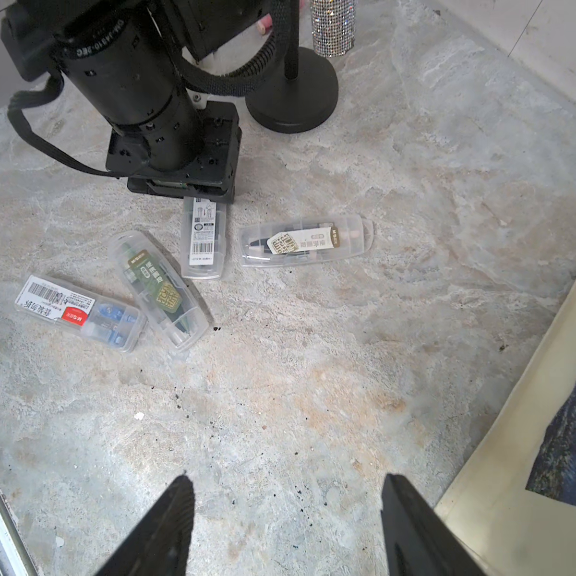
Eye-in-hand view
pointing at the black stand located at (291, 102): required horizontal and vertical move
Roughly is fine. Spell it out.
Answer: Left: zero centimetres, then up: twelve centimetres.
What is the remaining forward travel for the fingers to reach the black stand located at (291, 102)? Roughly is fine. Spell it out.
Answer: Thirty-nine centimetres.
